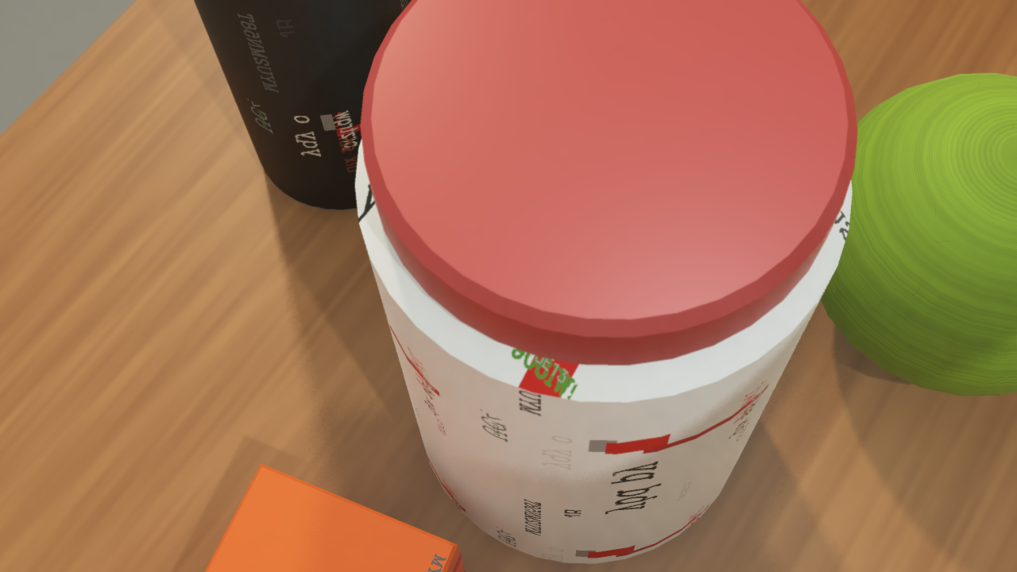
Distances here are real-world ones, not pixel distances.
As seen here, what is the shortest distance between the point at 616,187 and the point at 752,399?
0.06m

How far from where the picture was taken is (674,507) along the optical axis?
0.26m

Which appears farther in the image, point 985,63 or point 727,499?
point 985,63

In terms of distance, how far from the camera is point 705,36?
18.9cm

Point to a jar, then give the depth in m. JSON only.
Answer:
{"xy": [600, 247], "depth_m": 0.173}

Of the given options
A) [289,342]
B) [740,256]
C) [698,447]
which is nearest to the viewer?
[740,256]

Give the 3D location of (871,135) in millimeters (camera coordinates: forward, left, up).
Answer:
(277, -87, 36)

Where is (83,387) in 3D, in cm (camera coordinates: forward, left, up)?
(31.9, 11.7, -2.8)

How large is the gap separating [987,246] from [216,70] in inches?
9.19

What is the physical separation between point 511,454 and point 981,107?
13.9 centimetres

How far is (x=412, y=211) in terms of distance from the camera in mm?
176

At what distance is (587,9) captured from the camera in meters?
0.19

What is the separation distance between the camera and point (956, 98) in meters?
0.27

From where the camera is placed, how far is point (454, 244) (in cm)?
17.4

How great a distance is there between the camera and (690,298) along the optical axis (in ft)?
0.55

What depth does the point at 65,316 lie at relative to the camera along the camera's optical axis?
32.8cm

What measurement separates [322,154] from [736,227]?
0.16m

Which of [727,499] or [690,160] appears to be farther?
[727,499]
